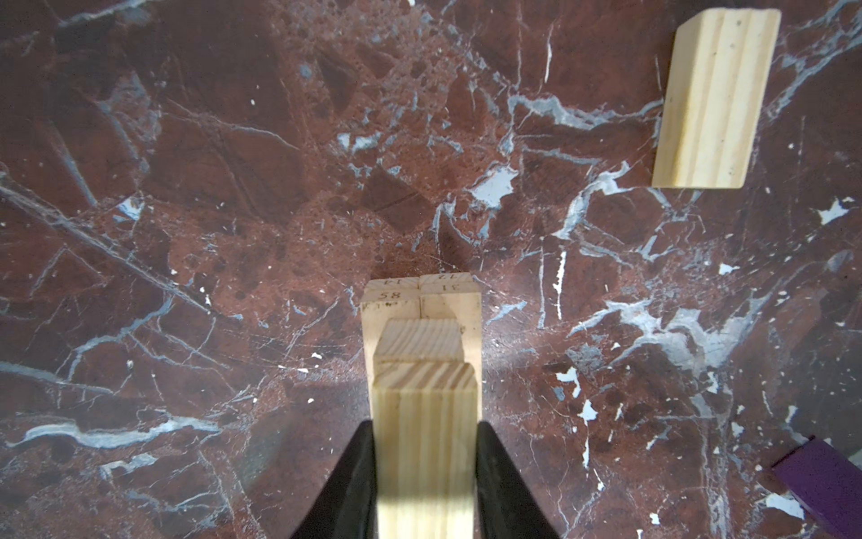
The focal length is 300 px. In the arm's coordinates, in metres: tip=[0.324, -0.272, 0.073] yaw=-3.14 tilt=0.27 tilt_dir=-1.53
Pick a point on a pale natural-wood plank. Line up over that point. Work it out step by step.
Pale natural-wood plank: at (424, 444)
Where the gripper would land: (426, 443)
Gap right in the image: about 0.000 m
Gap up in the image: about 0.011 m
Image right, in the arm's axes = (cos(yaw), sin(yaw)) = (cos(-3.14), sin(-3.14)) = (-1.000, -0.002)
Image up, in the arm's axes = (-sin(yaw), cos(yaw)) = (0.002, -1.000)
Move = gap right * image right + gap up * image up = 0.000 * (-1.000, -0.002) + 0.011 * (0.002, -1.000) = (0.000, -0.011) m
Goal = tip + move = (0.324, -0.272) + (0.000, -0.011) = (0.324, -0.283) m
Distance to move = sqrt(0.000^2 + (-0.011)^2) = 0.011 m
Lined up before the move (within 0.02 m)? 0.011 < 0.02, so yes
